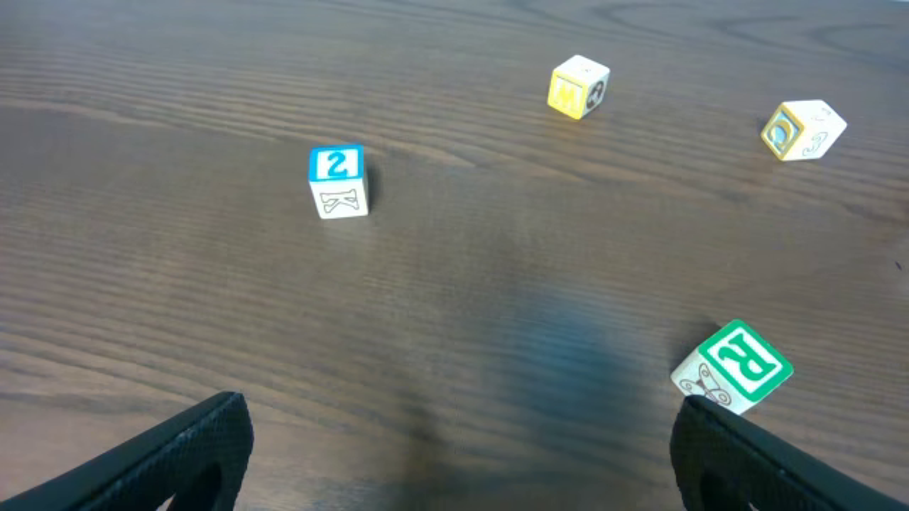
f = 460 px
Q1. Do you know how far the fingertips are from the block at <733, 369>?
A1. approximately 15.0 cm

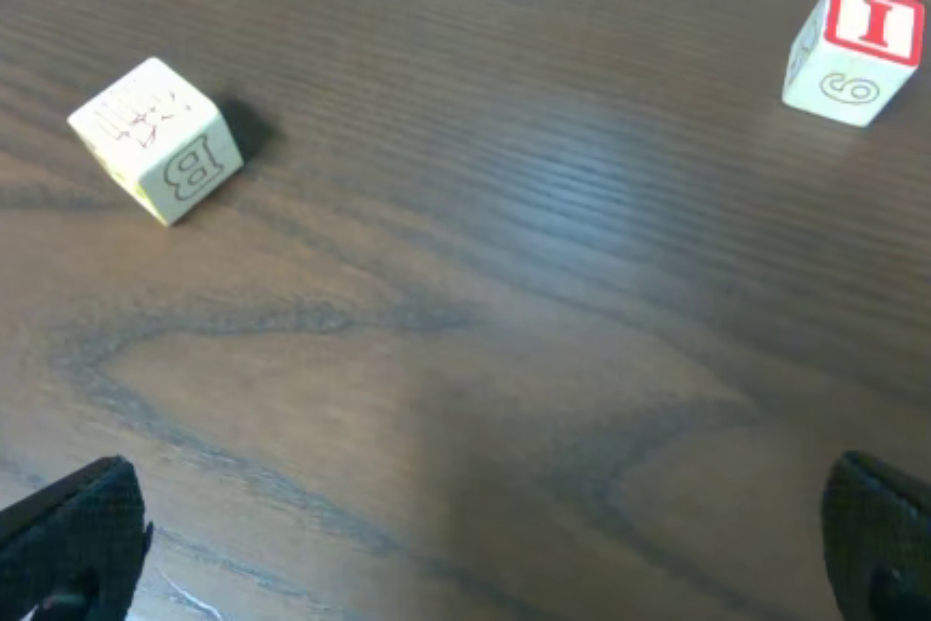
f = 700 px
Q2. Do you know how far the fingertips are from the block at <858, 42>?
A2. approximately 19.4 cm

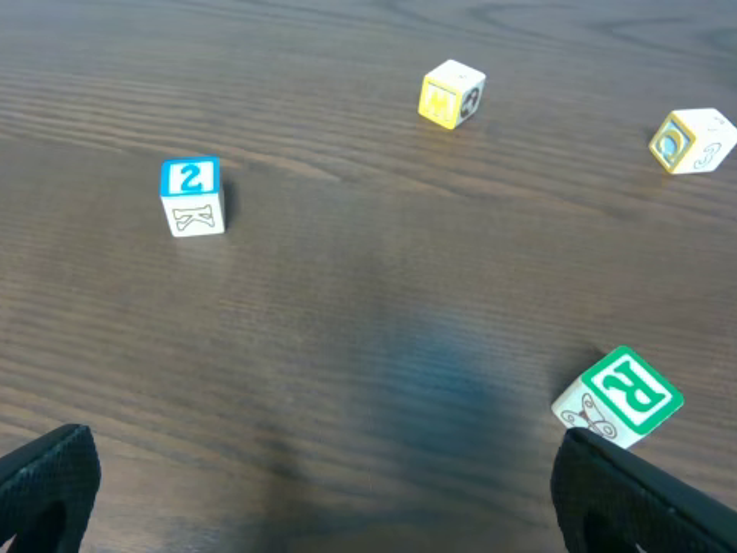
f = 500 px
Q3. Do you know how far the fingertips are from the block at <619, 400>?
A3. approximately 15.0 cm

